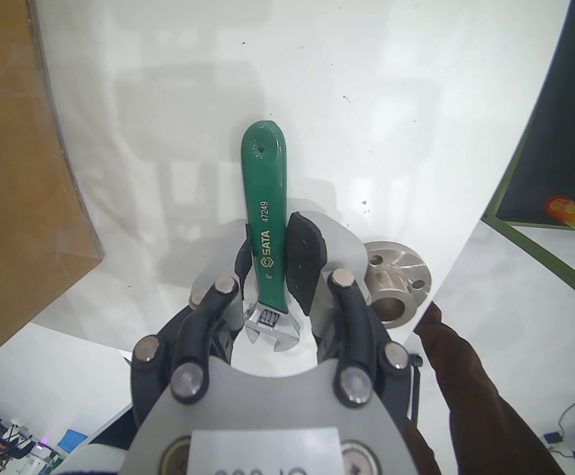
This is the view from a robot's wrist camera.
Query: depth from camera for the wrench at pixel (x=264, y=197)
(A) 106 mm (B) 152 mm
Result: A
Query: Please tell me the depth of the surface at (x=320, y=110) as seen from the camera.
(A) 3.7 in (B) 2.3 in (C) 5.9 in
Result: A
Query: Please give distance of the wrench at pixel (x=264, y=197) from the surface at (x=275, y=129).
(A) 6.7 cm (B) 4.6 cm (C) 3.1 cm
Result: C
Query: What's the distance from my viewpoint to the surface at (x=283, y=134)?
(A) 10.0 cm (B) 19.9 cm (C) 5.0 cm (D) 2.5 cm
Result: A
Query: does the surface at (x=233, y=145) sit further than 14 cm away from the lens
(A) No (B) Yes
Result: A
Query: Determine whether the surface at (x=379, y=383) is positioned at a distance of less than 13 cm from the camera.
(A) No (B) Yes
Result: B
